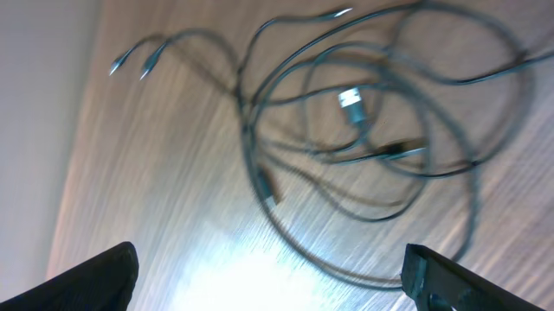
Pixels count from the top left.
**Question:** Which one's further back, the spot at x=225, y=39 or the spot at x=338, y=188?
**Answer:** The spot at x=225, y=39 is further.

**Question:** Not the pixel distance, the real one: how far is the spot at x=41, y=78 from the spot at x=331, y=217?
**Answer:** The distance is about 44 cm.

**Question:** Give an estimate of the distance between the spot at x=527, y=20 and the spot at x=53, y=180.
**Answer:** Approximately 65 cm.

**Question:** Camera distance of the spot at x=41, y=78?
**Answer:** 39 cm or so.

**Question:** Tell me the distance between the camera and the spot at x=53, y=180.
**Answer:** Somewhere near 48 cm.

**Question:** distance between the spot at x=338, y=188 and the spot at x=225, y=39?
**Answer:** The distance is about 20 cm.

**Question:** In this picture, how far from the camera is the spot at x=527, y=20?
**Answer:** About 20 cm from the camera.

